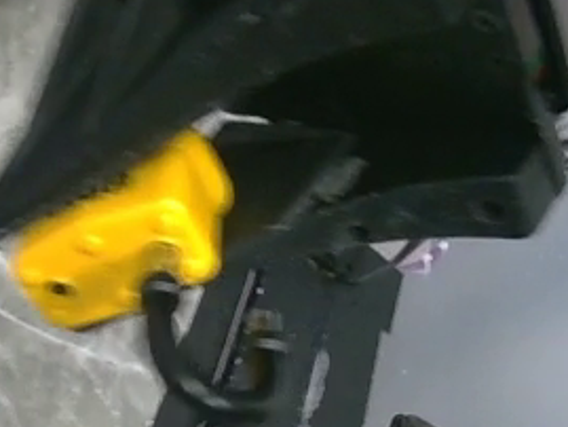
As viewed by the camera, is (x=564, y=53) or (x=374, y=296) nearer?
(x=564, y=53)

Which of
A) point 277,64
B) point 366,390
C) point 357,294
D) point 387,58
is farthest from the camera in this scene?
point 357,294

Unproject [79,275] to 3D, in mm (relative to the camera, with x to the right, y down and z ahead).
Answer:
(-45, 14, 178)

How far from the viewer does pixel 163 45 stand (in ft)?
0.64

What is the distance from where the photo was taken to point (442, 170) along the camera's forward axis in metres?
0.19

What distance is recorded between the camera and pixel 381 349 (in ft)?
2.11

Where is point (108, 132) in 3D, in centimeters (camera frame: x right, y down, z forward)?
(-3.7, -1.7, 17.8)

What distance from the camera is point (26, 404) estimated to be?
1.433 ft

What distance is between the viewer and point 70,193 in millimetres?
181

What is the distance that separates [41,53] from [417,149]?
0.42 m

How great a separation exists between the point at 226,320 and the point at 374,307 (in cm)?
14.5

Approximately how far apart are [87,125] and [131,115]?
1.6 centimetres

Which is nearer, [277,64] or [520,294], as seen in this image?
[277,64]

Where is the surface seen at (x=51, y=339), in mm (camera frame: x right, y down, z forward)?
(-135, 72, 467)

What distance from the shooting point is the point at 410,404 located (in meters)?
0.64

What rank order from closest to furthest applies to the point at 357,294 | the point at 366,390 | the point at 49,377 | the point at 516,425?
the point at 49,377 → the point at 366,390 → the point at 357,294 → the point at 516,425

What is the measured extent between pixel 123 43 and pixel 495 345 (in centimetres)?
61.7

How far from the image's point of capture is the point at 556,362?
797 millimetres

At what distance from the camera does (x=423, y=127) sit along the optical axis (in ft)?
0.65

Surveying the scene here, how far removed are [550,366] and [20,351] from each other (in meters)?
0.53

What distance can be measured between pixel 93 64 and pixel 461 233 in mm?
96

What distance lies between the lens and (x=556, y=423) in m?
0.75

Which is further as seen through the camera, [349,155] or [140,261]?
[349,155]
